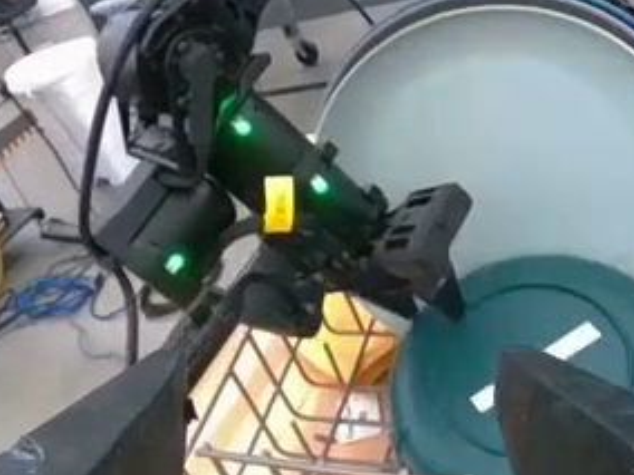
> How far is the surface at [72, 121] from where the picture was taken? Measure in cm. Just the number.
304.4
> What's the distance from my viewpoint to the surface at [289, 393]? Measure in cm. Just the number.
65.1
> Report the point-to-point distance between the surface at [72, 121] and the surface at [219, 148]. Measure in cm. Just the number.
285.1
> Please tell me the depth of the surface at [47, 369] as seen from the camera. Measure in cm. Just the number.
223.8
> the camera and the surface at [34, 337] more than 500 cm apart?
No
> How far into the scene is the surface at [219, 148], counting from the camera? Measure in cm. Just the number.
40.8
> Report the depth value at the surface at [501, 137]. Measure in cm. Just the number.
48.6
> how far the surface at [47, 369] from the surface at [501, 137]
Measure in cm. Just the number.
206.3
